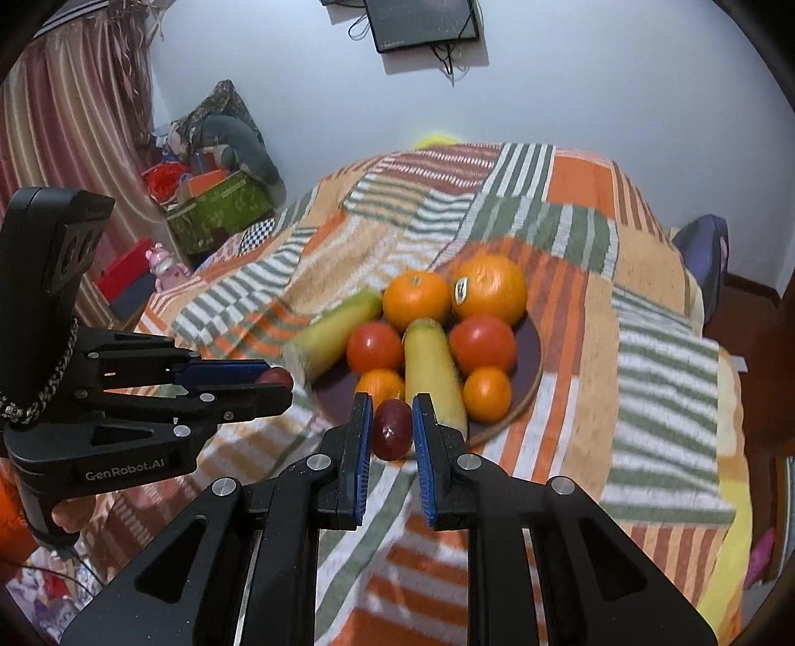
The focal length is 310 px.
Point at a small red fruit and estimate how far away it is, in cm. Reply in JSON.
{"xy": [373, 344], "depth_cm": 23.0}
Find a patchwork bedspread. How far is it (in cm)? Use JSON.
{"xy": [636, 411], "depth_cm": 16.2}
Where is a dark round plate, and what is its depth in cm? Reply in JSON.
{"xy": [335, 393], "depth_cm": 23.9}
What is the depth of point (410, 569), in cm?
13.7
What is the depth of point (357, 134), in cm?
117.0
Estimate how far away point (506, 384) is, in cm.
18.3
